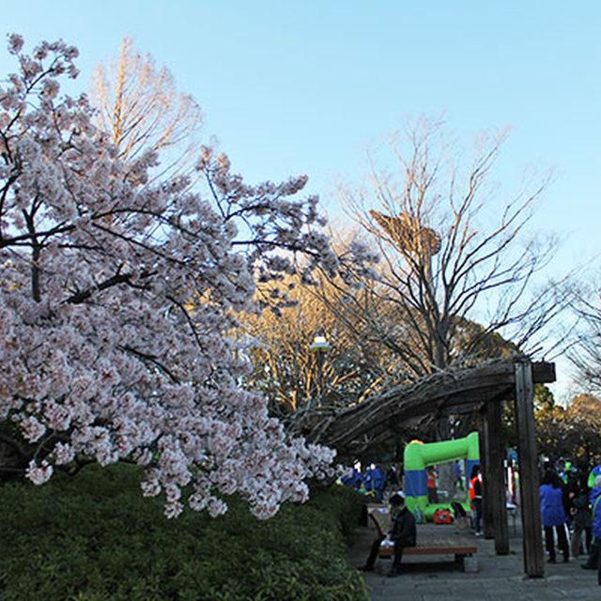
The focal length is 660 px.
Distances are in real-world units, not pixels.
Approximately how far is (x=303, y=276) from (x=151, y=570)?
3.13m

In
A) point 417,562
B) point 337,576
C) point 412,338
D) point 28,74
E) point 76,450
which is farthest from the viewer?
point 412,338

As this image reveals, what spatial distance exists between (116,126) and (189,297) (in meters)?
10.3

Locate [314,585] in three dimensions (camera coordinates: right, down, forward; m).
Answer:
(0.10, 2.03, 4.72)

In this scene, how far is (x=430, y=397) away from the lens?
407 inches

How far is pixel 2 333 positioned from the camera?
397cm

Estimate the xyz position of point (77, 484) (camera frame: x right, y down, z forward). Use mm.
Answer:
(-2834, 2333, 8430)

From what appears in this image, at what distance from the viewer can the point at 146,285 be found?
5535mm

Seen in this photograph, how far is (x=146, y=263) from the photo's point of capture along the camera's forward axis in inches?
219

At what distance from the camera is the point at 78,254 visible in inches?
249

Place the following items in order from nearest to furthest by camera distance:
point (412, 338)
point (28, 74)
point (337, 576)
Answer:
1. point (337, 576)
2. point (28, 74)
3. point (412, 338)

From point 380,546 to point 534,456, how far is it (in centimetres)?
276

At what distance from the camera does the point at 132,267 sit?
18.2 feet

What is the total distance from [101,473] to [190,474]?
200 inches

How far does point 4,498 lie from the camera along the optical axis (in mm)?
7301

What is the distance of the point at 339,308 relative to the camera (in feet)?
65.5

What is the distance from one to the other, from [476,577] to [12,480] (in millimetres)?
6440

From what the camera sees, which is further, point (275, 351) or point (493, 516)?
point (275, 351)

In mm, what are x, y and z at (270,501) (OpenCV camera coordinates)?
(-212, 1444, 4758)

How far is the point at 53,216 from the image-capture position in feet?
18.4

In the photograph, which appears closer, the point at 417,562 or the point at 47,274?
the point at 47,274

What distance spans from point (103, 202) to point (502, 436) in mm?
9007
